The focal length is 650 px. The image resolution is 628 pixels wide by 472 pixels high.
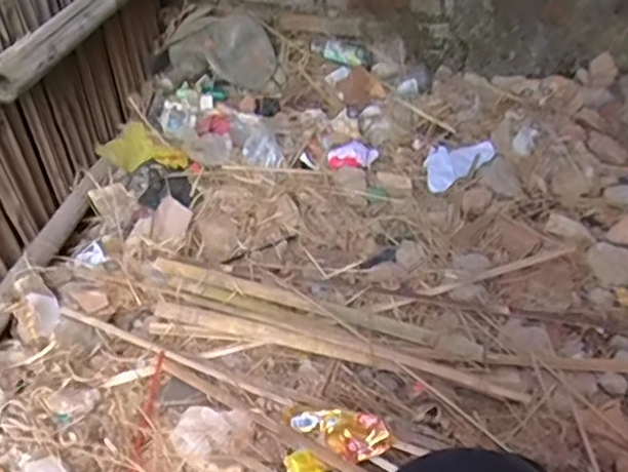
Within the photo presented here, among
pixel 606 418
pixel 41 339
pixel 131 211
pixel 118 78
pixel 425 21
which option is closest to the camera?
pixel 606 418

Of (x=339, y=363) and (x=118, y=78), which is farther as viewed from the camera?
(x=118, y=78)

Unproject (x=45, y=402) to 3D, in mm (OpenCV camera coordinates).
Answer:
(-374, 233, 905)

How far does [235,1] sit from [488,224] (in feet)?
3.039

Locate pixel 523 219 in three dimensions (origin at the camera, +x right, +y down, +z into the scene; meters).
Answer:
(0.389, -0.031, 1.203)

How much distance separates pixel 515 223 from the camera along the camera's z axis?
3.919ft

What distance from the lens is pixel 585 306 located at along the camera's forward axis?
3.419ft

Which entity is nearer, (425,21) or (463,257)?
(463,257)

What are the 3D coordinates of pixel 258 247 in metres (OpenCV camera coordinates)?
(-0.102, 0.022, 1.184)

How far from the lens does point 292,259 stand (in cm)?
114.7

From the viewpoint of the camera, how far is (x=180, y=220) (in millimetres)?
1213

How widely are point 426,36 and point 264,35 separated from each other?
1.359 feet

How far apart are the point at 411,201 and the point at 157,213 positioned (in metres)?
0.481

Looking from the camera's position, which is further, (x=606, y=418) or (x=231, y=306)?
(x=231, y=306)

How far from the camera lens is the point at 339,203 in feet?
4.093

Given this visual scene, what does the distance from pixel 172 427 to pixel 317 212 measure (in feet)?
1.640

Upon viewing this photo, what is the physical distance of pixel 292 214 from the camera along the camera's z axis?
4.048 feet

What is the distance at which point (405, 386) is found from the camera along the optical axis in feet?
3.171

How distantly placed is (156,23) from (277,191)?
65.6 centimetres

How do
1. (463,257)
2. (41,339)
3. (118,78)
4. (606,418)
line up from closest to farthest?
(606,418)
(41,339)
(463,257)
(118,78)

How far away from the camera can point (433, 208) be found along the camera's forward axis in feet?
4.050

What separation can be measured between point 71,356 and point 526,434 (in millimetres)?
674

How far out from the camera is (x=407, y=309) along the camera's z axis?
41.13 inches
